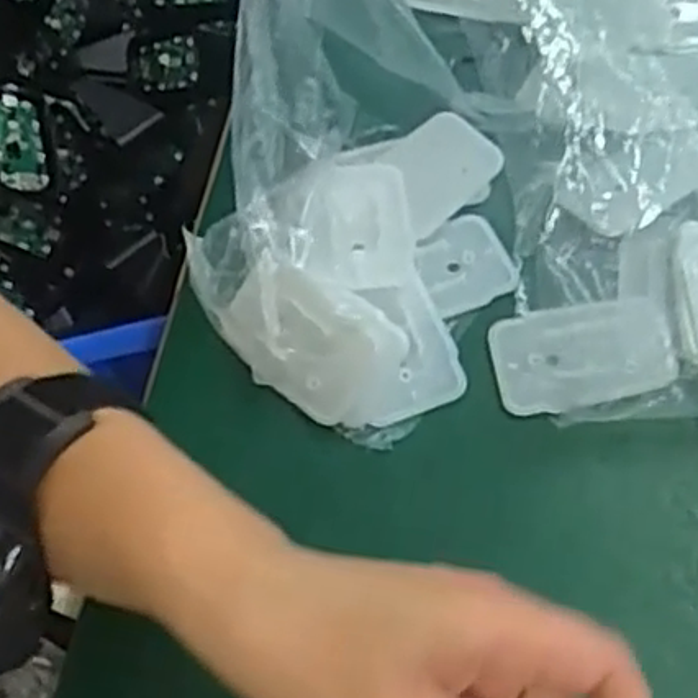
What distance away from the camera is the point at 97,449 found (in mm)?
300

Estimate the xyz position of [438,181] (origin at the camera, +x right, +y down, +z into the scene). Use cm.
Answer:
(3.9, -7.1, 42.4)

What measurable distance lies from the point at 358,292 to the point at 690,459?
0.142m

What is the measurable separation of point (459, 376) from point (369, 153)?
0.116m

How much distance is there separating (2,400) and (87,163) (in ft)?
1.174

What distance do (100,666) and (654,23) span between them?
13.60 inches

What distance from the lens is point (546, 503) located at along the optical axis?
1.194ft

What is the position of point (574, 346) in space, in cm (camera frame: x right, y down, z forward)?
(8.9, -0.1, 38.4)

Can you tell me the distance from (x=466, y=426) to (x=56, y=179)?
14.87 inches

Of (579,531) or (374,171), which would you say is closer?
(579,531)

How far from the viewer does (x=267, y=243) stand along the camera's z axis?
38.4 centimetres

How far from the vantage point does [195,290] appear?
40.1cm

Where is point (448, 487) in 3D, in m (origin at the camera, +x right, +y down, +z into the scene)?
(0.038, 0.053, 0.373)

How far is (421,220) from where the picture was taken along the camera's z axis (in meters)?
0.420

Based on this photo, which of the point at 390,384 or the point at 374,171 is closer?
the point at 390,384

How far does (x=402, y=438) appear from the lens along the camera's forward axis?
14.89 inches

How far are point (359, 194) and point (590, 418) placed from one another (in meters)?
0.138

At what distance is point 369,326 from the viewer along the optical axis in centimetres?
37.0

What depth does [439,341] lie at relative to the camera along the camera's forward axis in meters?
0.393

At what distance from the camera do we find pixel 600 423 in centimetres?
37.0
